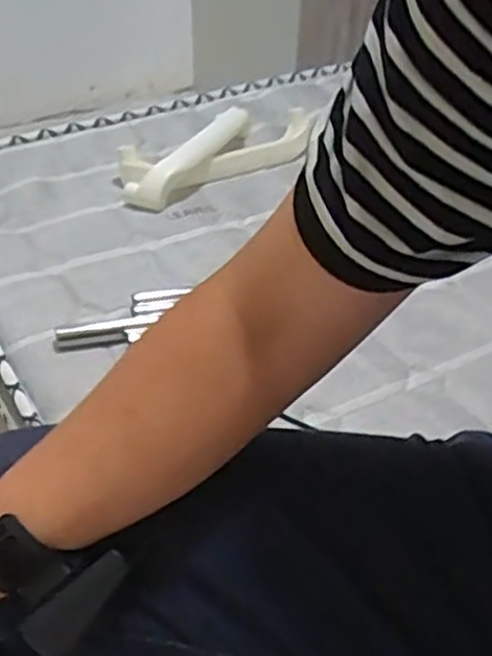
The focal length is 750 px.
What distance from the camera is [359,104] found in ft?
1.080

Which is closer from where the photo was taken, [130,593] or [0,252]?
[130,593]

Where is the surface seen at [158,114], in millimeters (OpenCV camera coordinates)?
(-142, -334, 1234)

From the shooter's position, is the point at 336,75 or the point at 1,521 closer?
the point at 1,521

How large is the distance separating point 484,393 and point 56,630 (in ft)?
1.518

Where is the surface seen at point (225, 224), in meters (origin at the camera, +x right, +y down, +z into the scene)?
(-0.027, -0.125, 0.944)

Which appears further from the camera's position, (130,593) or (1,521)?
(130,593)

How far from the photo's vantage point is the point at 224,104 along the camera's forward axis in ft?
4.171

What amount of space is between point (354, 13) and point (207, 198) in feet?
4.008

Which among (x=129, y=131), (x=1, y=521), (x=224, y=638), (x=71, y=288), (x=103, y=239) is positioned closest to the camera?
(x=1, y=521)

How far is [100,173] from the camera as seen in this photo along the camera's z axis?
42.13 inches

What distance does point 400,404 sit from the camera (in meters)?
0.688

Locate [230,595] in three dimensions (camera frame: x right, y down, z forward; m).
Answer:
(-0.009, 0.157, 0.423)

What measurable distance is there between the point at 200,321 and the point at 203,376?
2.9 cm

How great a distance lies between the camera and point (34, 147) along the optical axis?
1103mm

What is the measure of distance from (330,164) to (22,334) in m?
0.477

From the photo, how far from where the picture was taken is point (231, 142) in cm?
108.0

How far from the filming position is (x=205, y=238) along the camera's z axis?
91.5cm

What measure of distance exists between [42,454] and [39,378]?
1.007ft

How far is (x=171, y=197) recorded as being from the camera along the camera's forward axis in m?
0.983

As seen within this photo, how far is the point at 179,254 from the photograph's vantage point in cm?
88.8

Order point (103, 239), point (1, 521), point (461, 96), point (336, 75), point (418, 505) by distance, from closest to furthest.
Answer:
1. point (461, 96)
2. point (1, 521)
3. point (418, 505)
4. point (103, 239)
5. point (336, 75)

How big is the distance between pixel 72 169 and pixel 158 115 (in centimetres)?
21.1
